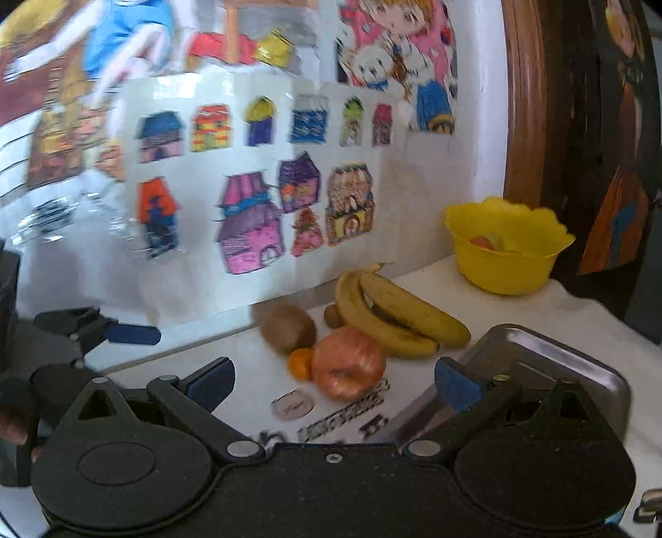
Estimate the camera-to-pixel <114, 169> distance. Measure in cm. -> 22.3
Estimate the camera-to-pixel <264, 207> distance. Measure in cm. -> 33.0
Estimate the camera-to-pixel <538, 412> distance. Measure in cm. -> 6.1
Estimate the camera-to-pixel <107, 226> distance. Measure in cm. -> 23.9
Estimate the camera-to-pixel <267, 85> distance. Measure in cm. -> 27.0
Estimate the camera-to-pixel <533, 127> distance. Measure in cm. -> 40.5
